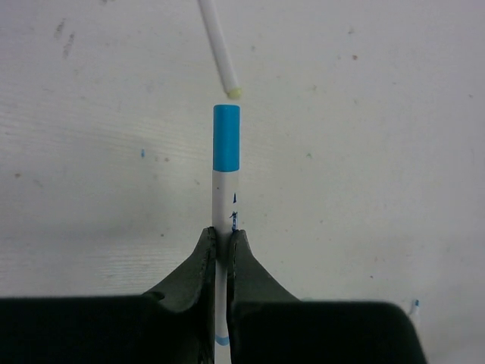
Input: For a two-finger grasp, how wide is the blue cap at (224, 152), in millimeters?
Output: approximately 10 mm
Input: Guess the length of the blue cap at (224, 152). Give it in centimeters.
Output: approximately 2.7 cm
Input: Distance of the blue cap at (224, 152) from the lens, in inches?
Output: approximately 4.8 in
